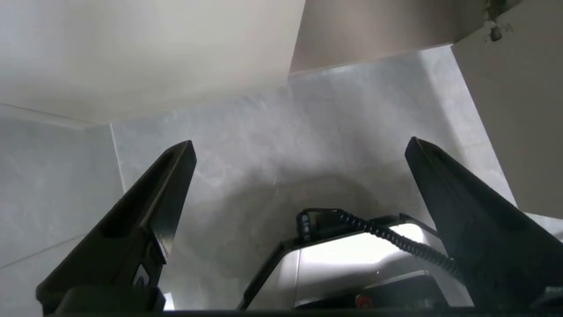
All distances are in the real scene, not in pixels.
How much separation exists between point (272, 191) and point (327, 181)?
14.4 centimetres

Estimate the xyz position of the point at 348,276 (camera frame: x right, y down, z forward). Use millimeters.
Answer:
(116, 196, 493)

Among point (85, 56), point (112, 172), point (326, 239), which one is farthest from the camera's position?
point (112, 172)

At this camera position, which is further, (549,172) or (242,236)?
(242,236)

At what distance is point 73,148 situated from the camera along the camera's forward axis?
1.848 ft

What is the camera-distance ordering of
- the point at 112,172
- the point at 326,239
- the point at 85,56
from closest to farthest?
the point at 85,56 < the point at 326,239 < the point at 112,172

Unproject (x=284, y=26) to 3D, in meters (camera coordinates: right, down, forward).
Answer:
(0.005, -0.172, 0.366)

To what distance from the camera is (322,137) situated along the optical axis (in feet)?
2.417

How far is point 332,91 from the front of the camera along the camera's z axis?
73.5 centimetres

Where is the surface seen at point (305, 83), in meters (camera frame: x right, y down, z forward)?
(0.062, -0.199, 0.729)

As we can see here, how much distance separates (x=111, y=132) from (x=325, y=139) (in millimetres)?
533

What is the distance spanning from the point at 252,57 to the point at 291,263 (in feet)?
1.126

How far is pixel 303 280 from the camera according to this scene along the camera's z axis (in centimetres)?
49.3

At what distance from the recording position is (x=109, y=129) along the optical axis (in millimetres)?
703

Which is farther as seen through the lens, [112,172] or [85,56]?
[112,172]

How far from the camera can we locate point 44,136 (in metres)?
0.496

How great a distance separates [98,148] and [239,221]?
366 mm

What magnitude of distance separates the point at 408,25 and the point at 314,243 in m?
0.522

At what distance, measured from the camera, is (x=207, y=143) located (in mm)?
727

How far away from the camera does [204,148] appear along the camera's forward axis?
0.728 m

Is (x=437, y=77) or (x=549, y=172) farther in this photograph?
(x=437, y=77)

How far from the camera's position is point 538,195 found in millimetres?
566

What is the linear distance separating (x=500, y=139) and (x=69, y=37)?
753mm
